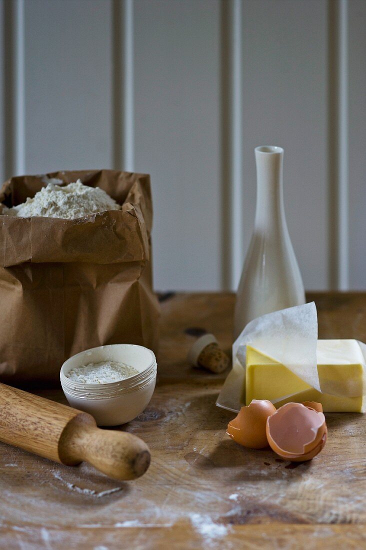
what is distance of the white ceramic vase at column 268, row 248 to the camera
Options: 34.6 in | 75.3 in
34.6 in
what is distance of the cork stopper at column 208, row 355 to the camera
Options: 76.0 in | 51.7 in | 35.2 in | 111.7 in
35.2 in
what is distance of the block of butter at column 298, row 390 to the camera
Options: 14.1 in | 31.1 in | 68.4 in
31.1 in
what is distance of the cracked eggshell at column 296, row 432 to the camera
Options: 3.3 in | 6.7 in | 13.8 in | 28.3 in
28.3 in
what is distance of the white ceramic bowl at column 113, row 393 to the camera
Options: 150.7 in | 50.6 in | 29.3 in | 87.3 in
29.3 in
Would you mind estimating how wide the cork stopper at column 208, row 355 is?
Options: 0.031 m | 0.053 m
0.031 m
